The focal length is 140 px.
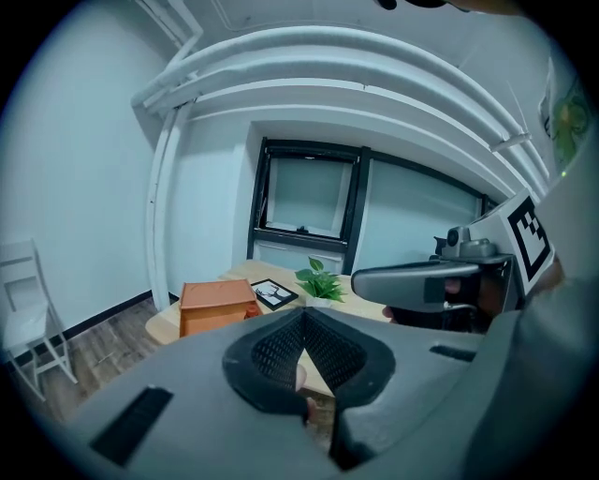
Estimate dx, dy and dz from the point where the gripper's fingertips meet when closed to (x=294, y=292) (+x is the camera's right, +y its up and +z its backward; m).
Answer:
(-0.037, -0.192, -0.514)

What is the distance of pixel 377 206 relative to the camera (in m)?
1.19

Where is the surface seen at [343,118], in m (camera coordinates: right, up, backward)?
(0.301, 0.862, -0.804)

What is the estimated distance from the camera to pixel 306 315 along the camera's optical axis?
0.10 meters

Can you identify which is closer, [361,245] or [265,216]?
[361,245]

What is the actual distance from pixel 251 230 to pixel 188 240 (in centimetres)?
60.4

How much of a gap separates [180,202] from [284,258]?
3.753 feet

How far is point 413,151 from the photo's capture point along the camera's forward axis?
0.87m

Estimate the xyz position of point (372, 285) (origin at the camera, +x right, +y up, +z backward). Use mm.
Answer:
(58, -37, -104)

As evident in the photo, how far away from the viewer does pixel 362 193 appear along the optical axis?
1.09 metres

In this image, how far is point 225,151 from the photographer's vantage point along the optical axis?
3.111 ft

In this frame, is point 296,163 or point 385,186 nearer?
point 385,186

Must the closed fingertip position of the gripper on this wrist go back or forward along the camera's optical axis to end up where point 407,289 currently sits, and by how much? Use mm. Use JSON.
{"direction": "back", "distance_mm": 26}

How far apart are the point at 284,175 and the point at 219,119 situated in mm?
810

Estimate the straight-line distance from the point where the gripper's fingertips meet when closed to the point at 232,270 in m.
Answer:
0.79

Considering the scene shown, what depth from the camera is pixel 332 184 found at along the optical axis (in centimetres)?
128.7

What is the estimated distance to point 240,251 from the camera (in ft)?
3.79

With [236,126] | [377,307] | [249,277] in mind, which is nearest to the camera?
[377,307]

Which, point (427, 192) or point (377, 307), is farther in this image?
point (427, 192)

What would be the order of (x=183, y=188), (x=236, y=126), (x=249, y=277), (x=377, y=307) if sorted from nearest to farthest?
(x=377, y=307) → (x=249, y=277) → (x=236, y=126) → (x=183, y=188)

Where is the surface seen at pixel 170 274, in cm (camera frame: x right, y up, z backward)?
(-142.8, -38.2, -121.0)

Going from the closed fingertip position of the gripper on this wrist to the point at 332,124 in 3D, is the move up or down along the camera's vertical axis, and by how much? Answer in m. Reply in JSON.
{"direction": "up", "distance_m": 0.873}

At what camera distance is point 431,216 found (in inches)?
43.80

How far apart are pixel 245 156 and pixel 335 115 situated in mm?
731

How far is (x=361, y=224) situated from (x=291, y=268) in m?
0.78

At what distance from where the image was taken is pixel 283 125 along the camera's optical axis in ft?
3.02

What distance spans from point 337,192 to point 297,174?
1.404 ft
